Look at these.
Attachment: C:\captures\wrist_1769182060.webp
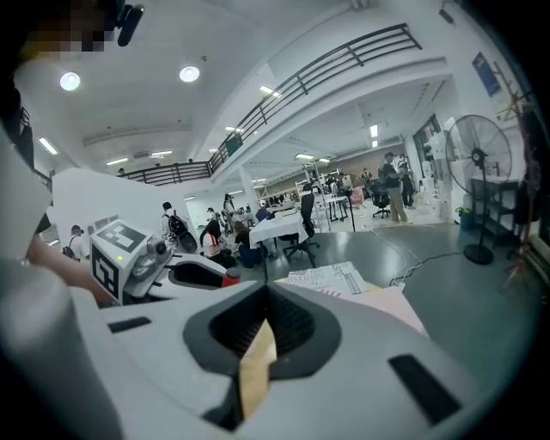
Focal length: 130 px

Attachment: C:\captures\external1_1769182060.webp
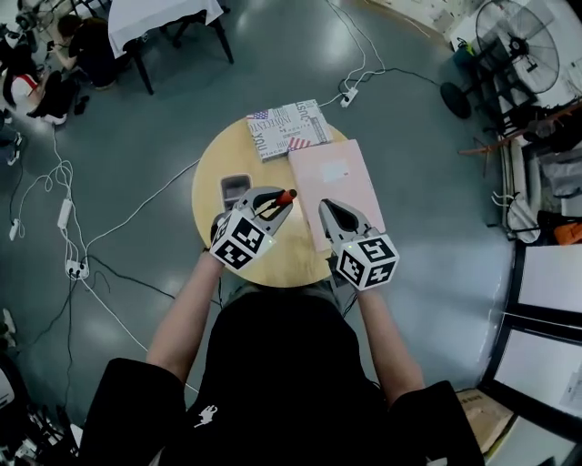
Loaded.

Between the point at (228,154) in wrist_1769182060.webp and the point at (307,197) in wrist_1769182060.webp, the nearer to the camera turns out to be the point at (307,197) in wrist_1769182060.webp.
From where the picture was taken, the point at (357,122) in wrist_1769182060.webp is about 2.62 m away.
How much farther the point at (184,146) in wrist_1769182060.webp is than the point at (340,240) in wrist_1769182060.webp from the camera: 3.45 m.
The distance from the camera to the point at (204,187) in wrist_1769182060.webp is 4.99 m.
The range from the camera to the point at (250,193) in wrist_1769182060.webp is 3.94 m.
